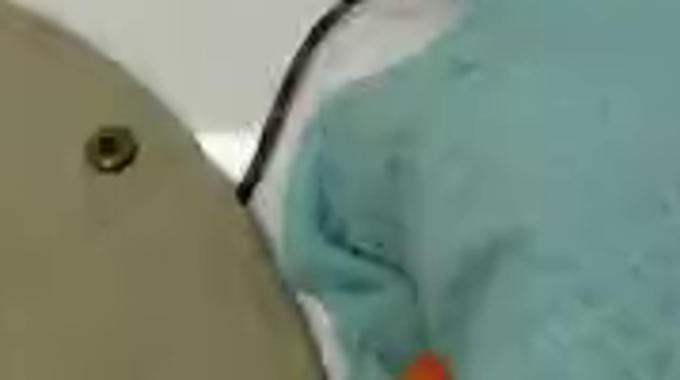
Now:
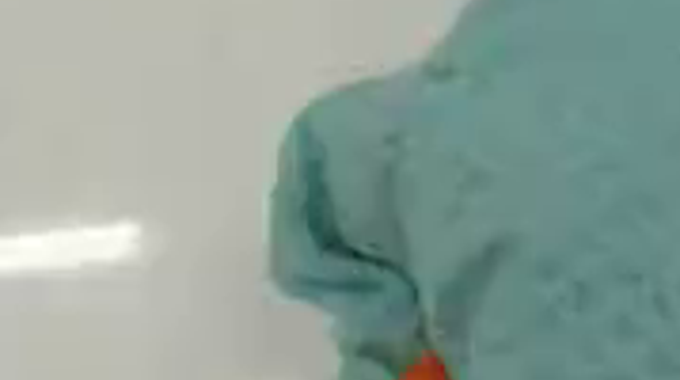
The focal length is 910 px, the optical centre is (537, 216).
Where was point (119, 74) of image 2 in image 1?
out of view
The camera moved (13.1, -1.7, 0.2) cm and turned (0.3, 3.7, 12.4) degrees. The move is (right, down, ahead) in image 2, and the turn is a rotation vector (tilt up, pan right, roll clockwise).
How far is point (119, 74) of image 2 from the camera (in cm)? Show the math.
Match in image 1: out of view, so can't triangulate
Depth by eye ≈ 24.8 cm
